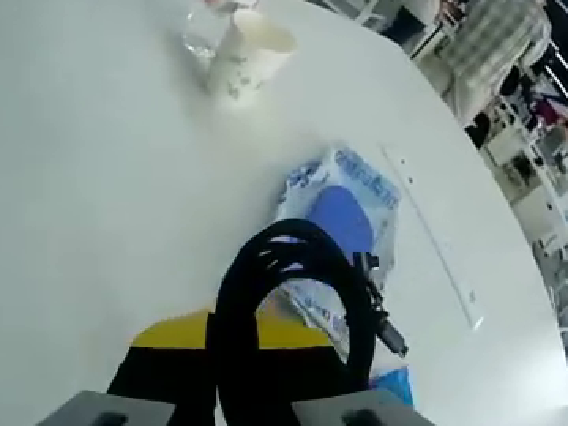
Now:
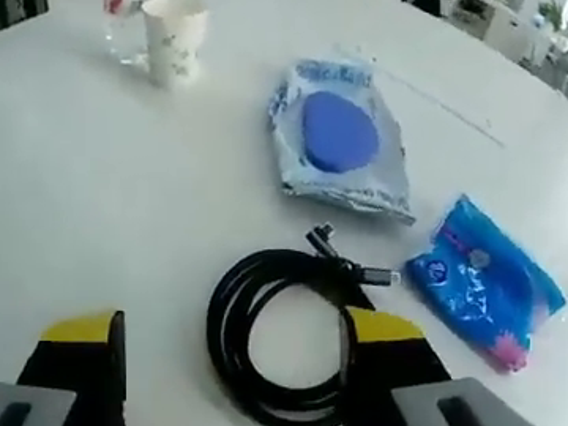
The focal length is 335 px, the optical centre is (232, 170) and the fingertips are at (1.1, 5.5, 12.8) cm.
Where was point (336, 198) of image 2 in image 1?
[294, 306]
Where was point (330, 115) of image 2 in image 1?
[338, 217]
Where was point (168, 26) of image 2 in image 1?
[245, 47]
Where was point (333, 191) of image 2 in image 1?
[295, 297]
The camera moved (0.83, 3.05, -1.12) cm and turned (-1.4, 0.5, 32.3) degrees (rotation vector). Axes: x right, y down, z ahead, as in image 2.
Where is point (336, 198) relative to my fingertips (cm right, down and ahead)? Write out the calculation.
In image 1: (294, 306)
Lens distortion: too large to triangulate
Depth ≈ 22.6 cm
Right of the camera ≈ 7.3 cm
Down from the camera ≈ 2.0 cm
Offset = (right, down, depth) - fingertips = (7.3, 2.0, 22.6) - (1.1, 5.5, 12.8) = (6.2, -3.5, 9.8) cm
Between the fingers? no
